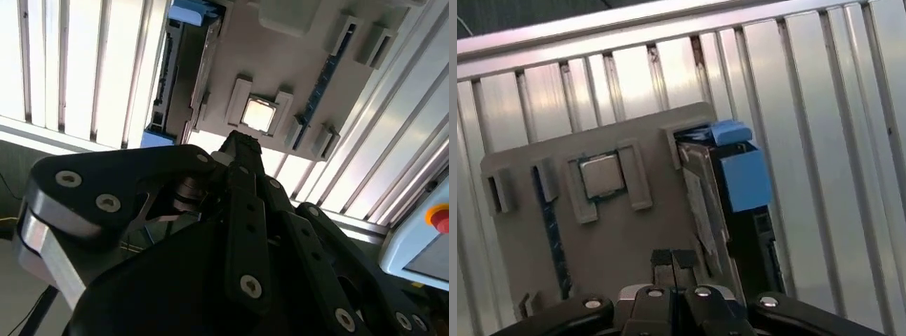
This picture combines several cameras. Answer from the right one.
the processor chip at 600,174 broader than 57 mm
no

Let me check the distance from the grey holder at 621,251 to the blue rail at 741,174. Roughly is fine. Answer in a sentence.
Measured point to point, the grey holder at 621,251 and the blue rail at 741,174 are 183 mm apart.

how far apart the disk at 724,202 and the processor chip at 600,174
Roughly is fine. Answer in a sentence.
The disk at 724,202 and the processor chip at 600,174 are 156 mm apart.

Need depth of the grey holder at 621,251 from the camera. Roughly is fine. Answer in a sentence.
The depth of the grey holder at 621,251 is 326 mm.

